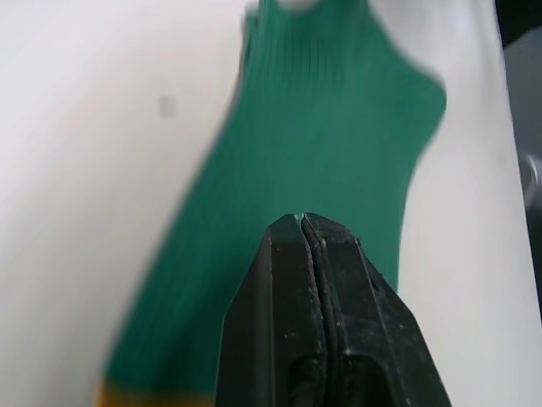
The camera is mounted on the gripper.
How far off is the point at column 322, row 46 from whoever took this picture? About 0.21 m.
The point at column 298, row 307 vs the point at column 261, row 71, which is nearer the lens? The point at column 298, row 307, it seems.
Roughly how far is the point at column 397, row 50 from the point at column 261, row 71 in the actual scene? Roughly 0.10 m in a straight line.
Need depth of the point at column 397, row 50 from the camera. 0.23 m.
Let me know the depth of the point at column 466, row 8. Looks like 0.28 m.
